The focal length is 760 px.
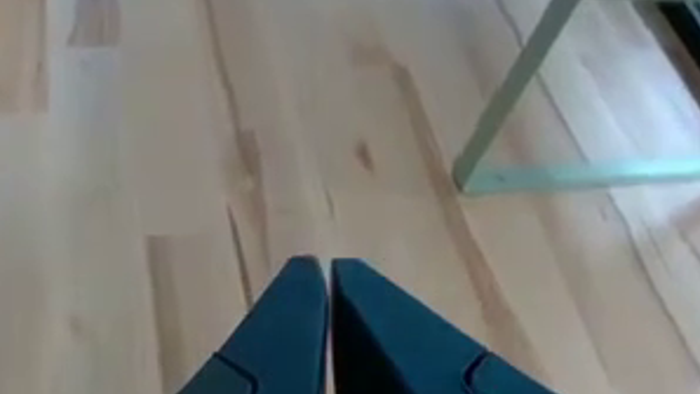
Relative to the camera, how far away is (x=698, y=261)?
463mm

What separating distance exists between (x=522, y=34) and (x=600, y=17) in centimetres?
7.7

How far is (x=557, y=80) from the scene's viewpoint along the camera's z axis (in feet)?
1.714

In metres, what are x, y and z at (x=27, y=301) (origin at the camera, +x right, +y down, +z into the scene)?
(-0.146, 0.047, 0.334)

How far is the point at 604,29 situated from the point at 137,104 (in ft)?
1.135

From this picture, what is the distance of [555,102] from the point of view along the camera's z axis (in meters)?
0.509

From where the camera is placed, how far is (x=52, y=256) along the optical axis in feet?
1.144

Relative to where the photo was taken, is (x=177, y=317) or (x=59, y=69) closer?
(x=177, y=317)

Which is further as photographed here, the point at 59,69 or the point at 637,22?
the point at 637,22

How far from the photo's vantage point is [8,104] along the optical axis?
0.389 m

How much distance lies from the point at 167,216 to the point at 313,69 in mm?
142

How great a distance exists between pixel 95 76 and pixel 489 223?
0.235 m

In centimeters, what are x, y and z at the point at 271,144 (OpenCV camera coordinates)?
(-4.5, -3.0, 42.4)

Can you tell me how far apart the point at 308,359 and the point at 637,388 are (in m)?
0.367

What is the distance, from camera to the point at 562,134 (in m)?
0.493

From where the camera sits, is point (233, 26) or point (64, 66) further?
point (233, 26)

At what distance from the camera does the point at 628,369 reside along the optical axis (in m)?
0.407

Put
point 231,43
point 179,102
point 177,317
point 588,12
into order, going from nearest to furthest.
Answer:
1. point 177,317
2. point 179,102
3. point 231,43
4. point 588,12

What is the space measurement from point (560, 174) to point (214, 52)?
21.9cm

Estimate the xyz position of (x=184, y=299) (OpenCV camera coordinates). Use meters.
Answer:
(-0.079, 0.048, 0.357)

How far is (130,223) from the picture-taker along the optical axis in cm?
37.1

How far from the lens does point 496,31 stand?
0.534 metres

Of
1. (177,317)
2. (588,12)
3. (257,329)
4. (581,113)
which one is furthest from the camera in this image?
(588,12)
